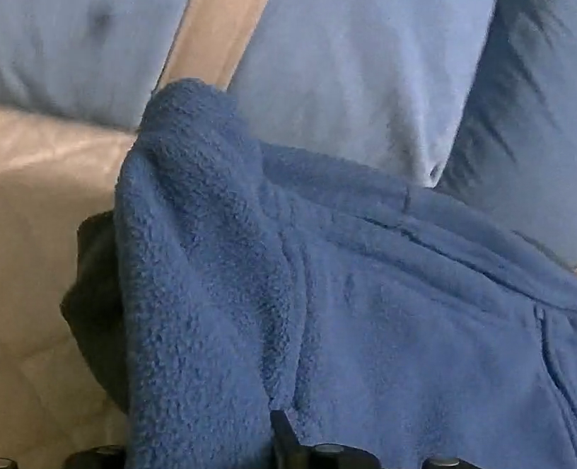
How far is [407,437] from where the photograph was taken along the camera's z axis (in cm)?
19.2

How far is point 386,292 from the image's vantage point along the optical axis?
0.756 feet

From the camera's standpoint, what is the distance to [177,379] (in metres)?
0.102

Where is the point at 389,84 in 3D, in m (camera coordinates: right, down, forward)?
(0.068, -0.101, 0.335)

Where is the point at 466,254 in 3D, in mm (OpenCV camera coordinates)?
(100, 9, 282)

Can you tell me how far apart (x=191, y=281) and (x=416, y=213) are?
0.621 feet

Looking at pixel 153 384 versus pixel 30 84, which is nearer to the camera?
pixel 153 384

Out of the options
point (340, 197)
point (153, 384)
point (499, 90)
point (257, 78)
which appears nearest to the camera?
point (153, 384)

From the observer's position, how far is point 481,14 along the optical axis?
343 mm

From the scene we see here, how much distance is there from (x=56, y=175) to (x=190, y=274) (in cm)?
19.1

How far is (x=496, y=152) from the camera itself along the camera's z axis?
0.392 metres

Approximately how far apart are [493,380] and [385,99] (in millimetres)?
195

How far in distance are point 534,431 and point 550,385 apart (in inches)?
1.41

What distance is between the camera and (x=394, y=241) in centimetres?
25.0

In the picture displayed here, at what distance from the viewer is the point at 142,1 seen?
10.96 inches

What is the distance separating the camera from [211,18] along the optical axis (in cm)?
29.5

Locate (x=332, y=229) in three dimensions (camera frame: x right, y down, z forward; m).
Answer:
(0.020, -0.002, 0.236)

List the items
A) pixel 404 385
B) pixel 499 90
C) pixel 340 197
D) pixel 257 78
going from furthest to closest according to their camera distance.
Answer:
pixel 499 90 > pixel 257 78 > pixel 340 197 > pixel 404 385

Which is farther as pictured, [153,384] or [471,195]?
[471,195]

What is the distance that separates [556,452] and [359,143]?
231mm

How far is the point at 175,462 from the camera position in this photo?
0.299 ft

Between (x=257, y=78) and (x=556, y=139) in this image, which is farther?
(x=556, y=139)

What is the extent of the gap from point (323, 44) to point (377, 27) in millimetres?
39
